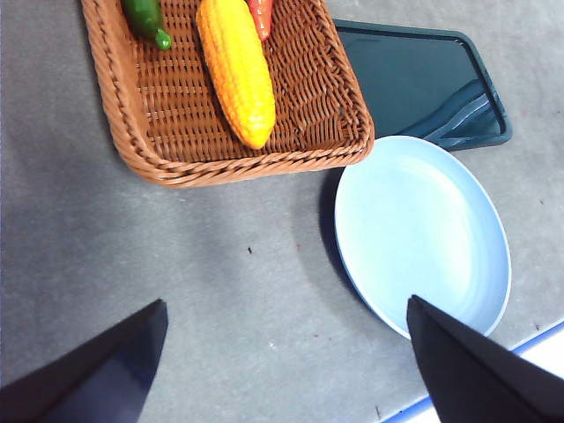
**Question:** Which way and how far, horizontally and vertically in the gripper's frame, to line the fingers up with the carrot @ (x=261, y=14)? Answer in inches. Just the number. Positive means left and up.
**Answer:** 1.0, 4.4

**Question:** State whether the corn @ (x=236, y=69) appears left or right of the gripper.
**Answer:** left

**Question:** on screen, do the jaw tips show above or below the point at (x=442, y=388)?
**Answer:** above

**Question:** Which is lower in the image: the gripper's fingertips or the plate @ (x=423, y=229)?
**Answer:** the gripper's fingertips

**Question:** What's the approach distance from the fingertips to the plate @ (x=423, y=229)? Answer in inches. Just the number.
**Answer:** 10.4

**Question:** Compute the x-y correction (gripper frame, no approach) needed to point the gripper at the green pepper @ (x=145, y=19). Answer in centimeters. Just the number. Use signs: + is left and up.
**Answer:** 11.0, 10.1

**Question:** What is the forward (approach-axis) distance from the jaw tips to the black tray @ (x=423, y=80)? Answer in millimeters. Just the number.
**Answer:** 405

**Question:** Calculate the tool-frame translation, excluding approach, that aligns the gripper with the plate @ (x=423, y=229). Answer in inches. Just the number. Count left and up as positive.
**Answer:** -5.3, -3.4

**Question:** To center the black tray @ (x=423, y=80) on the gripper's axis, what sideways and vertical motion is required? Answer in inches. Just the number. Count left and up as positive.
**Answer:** -6.4, 2.0

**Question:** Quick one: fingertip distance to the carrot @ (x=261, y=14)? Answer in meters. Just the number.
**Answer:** 0.320

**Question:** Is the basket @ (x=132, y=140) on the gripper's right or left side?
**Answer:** left

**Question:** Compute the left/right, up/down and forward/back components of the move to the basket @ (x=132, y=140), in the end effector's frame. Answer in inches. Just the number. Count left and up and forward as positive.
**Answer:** 3.7, 1.0, 5.4

